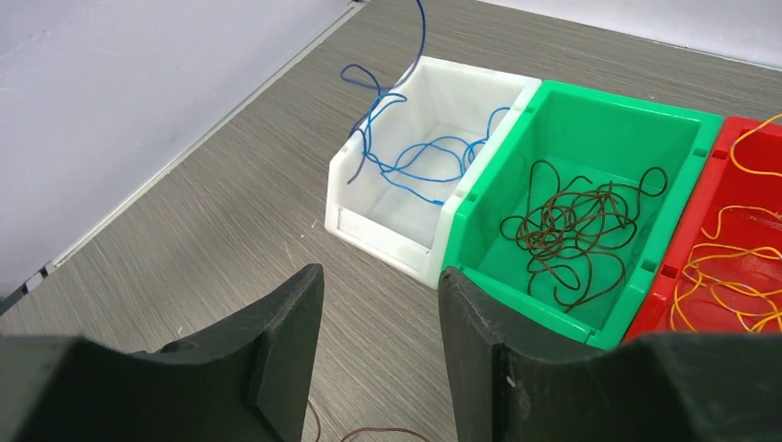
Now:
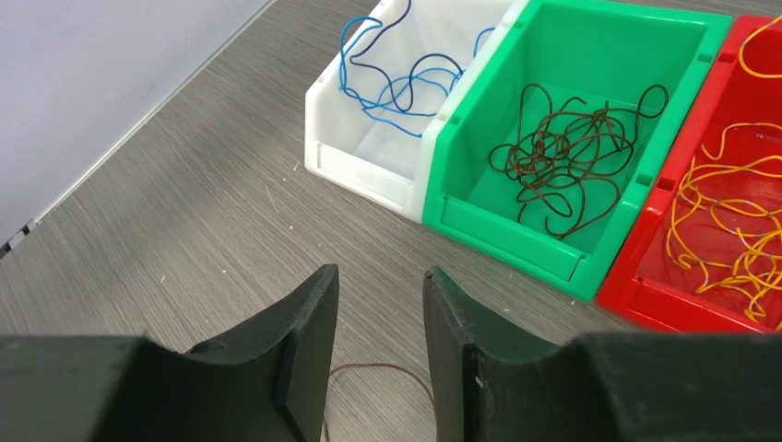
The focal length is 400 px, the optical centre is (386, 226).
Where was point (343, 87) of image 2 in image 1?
[365, 152]
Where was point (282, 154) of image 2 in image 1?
[301, 210]
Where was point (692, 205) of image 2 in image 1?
[693, 282]
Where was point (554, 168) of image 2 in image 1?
[562, 239]
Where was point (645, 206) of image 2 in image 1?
[651, 291]
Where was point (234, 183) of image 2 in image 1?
[253, 237]
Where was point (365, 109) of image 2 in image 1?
[383, 172]
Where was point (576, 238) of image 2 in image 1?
[584, 307]
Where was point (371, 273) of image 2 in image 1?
[386, 333]
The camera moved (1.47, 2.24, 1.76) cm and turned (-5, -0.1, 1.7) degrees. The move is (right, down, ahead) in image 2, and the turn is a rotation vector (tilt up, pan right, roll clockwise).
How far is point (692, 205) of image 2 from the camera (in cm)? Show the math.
Match in image 1: (693, 282)
Lens distortion: small
With the camera's turn undone = (693, 282) rotated by (5, 0.1, -1.7) degrees = (693, 238)
Parallax in y = 238 - 205 = 33 px
Pixels from centre = 238 - 226 = 12 px
Depth = (focal length * move down - pixels from centre * move ahead) / parallax = (400 * 2.24 - 12 * 1.76) / 33 = (896 - 21.12) / 33 = 874.88 / 33 = 26.5 cm
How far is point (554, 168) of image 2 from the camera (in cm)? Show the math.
Match in image 1: (562, 239)
Lens distortion: small
With the camera's turn undone = (562, 239) rotated by (5, 0.1, -1.7) degrees = (563, 199)
Parallax in y = 199 - 168 = 31 px
Pixels from centre = 199 - 226 = -27 px
Depth = (focal length * move down - pixels from centre * move ahead) / parallax = (400 * 2.24 - (-27) * 1.76) / 31 = (896 - (-47.52)) / 31 = 943.52 / 31 = 30.4 cm
